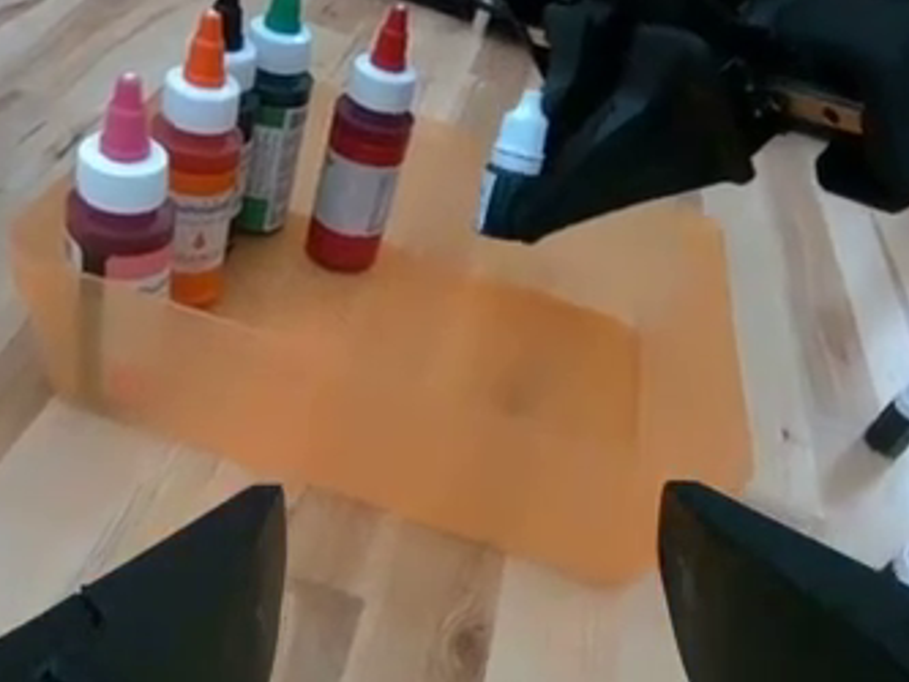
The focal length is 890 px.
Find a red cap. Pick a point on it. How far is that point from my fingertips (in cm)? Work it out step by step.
Where the fingertips would meet: at (480, 529), depth ~ 11.0 cm
Red cap: at (124, 121), depth ~ 26.0 cm
Ahead = object depth - fingertip depth = 26.0 - 11.0 = 15.0 cm
Right of the fingertips ~ -9.1 cm
Down from the fingertips ~ -9.4 cm
Straight-line distance = sqrt(ahead**2 + right**2 + down**2) = sqrt(15.0**2 + (-9.1)**2 + (-9.4)**2) = 19.9 cm
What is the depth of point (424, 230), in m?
0.438
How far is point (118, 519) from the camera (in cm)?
28.9
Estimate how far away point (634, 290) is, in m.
0.436
